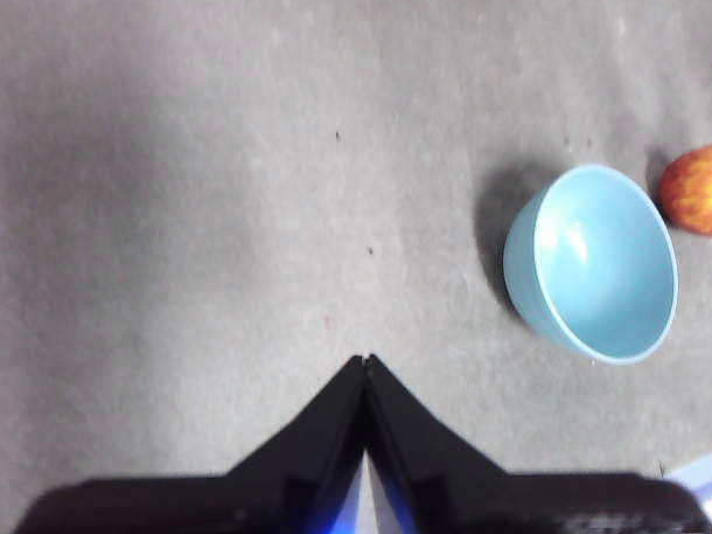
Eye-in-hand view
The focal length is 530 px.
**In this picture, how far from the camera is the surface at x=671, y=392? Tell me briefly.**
0.406 m or so.

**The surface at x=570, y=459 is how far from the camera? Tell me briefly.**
I'd estimate 0.351 m.

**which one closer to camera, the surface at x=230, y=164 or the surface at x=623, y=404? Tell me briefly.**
The surface at x=230, y=164 is in front.

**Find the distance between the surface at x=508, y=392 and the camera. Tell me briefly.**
0.340 m.

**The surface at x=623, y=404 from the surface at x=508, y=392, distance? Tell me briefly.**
Estimated: 0.106 m.

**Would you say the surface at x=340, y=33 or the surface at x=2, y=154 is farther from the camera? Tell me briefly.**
It would be the surface at x=340, y=33.

